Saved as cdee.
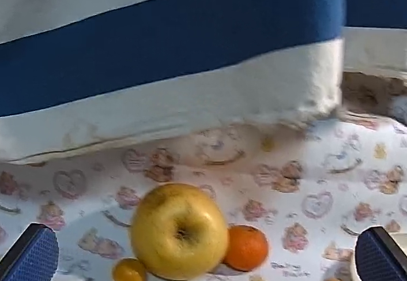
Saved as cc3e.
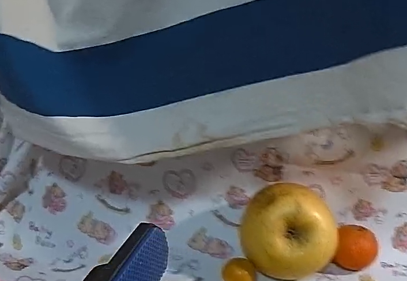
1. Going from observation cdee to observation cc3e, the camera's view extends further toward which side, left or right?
left
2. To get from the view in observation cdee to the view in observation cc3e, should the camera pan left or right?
left
